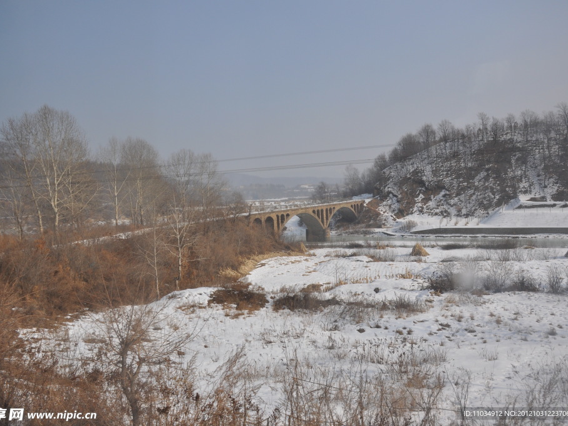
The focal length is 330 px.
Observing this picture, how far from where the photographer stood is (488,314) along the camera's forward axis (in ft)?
45.4

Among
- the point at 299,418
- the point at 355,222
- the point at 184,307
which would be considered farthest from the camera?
the point at 355,222

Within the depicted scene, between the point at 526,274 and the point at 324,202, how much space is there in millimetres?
50167

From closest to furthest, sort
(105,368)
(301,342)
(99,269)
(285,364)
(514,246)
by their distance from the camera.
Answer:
1. (105,368)
2. (285,364)
3. (301,342)
4. (99,269)
5. (514,246)

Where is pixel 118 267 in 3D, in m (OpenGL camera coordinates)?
(-9.38, -3.11, -18.93)

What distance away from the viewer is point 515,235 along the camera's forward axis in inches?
2027

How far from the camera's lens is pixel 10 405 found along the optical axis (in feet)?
15.6

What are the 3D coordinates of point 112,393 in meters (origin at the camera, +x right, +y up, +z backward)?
(-2.89, -3.03, -5.64)

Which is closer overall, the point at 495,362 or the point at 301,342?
the point at 495,362

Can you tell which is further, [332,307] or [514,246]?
[514,246]

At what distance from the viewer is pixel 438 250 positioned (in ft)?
132

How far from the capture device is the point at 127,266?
19.3 meters

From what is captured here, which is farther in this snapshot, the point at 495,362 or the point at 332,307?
the point at 332,307

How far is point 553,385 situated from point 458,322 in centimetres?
647

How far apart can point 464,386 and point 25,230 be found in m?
33.4

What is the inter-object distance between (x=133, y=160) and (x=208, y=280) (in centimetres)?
2603

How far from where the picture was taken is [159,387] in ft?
21.1

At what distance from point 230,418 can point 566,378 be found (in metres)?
7.09

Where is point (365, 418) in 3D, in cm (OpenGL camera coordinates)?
(133, -337, -547)

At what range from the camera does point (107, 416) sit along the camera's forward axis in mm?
4564

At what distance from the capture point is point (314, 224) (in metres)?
64.9

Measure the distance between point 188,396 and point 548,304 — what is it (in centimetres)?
1621

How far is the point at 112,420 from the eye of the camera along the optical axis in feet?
15.0
